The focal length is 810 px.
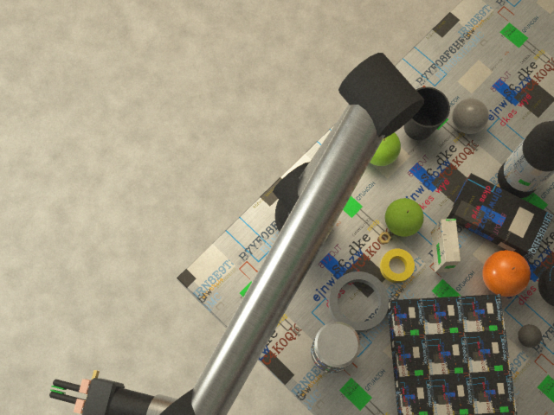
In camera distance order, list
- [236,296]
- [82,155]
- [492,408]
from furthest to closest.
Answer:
[82,155]
[236,296]
[492,408]

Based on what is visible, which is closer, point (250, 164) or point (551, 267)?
point (551, 267)

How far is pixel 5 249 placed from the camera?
2326 millimetres

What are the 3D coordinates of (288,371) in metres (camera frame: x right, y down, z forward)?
(0.020, 0.284, 1.395)

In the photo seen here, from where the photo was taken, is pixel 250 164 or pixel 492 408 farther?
pixel 250 164

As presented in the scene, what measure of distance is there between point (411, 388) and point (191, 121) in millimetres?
1335

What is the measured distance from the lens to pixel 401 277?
4.682 ft

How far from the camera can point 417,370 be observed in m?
1.348

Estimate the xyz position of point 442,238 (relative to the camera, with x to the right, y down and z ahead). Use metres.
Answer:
(0.283, 0.053, 1.378)

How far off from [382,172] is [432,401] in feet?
1.399

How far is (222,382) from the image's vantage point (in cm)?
116.6

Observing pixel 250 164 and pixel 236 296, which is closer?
pixel 236 296

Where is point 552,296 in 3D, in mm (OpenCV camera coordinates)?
(478, 154, 1398)

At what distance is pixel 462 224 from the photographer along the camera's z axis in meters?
1.463

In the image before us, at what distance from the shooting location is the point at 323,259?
145.3 cm

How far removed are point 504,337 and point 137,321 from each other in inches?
47.27

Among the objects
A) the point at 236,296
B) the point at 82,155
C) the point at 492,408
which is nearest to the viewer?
the point at 492,408

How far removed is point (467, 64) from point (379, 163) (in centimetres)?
29.0

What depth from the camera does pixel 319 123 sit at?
245.5 cm

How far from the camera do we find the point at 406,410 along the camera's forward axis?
1.329 meters

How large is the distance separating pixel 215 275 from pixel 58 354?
3.238 ft

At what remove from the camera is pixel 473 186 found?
1.456 meters

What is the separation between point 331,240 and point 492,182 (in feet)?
1.058
